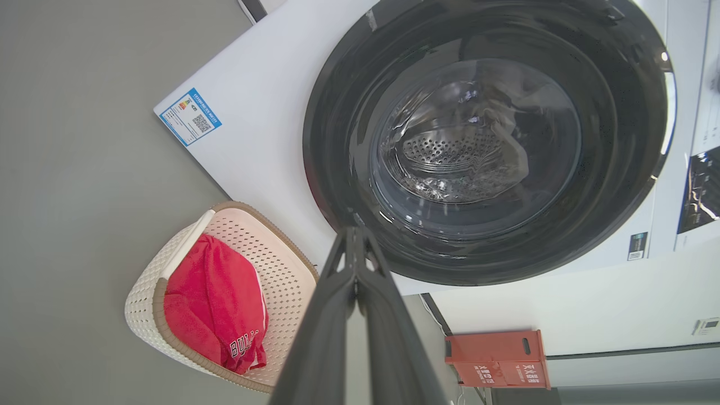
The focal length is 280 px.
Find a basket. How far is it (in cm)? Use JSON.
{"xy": [231, 223], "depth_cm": 47.5}
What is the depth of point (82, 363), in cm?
33.1
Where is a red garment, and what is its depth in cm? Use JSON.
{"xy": [216, 311], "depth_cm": 43.2}
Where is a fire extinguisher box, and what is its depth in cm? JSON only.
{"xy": [498, 360], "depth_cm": 137.4}
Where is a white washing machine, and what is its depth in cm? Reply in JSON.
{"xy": [273, 135], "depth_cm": 44.8}
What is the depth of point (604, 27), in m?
0.26
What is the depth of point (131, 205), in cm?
43.0
